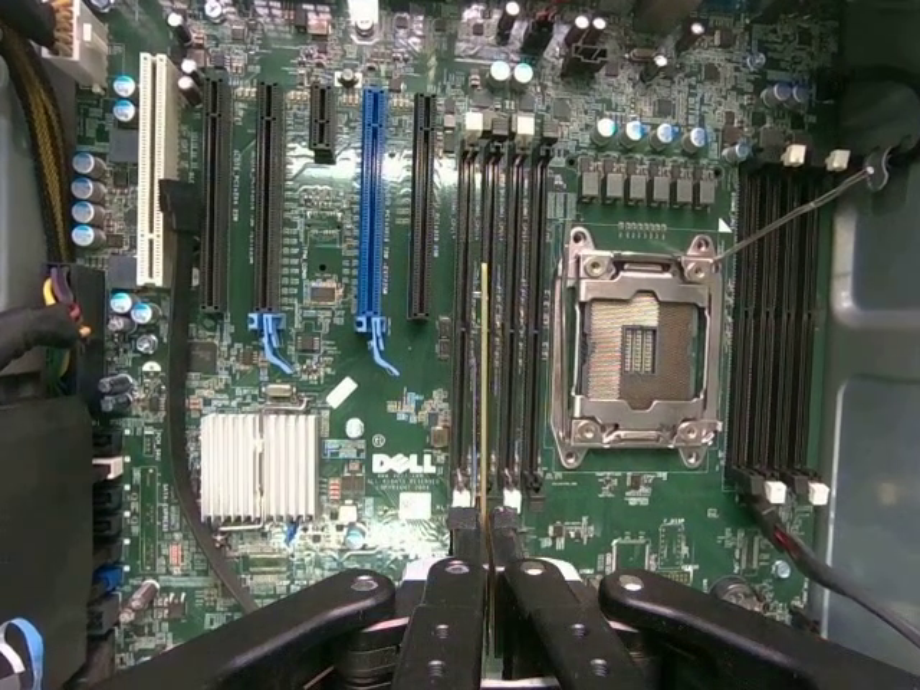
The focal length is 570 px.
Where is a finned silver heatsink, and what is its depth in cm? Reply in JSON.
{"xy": [258, 467], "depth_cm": 22.3}
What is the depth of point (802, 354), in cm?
25.2
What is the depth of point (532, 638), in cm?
9.1
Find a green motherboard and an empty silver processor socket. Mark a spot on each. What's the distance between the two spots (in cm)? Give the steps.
Green motherboard: pixel (431, 431), depth ~ 23.9 cm
Empty silver processor socket: pixel (638, 347), depth ~ 24.5 cm
Offset in the image plane ~ 9.6 cm
Depth offset = 24.5 - 23.9 = 0.6 cm
Straight-line distance = sqrt(offset in the image plane**2 + depth offset**2) = sqrt(9.6**2 + 0.6**2) = 9.6 cm
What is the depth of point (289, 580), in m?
0.234
